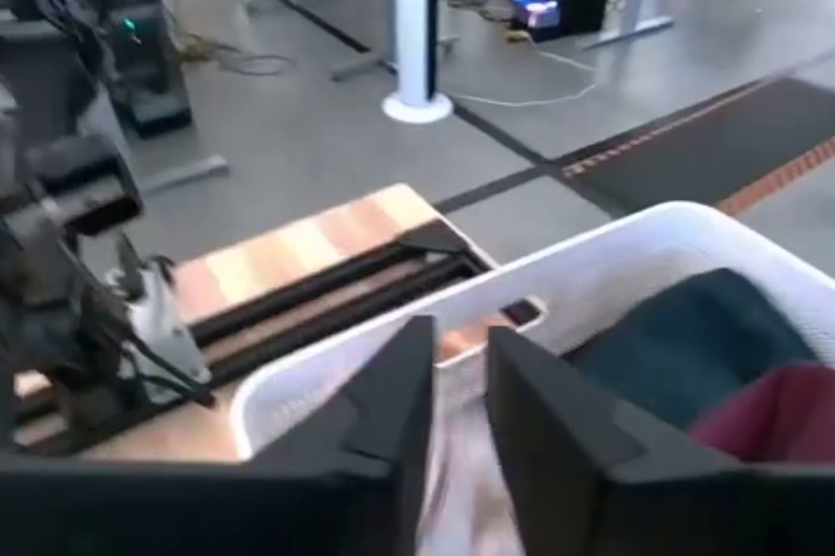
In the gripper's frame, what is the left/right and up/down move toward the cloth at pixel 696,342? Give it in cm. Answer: right by 13.9 / down by 8.4
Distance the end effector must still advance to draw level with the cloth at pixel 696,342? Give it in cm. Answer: 16.1
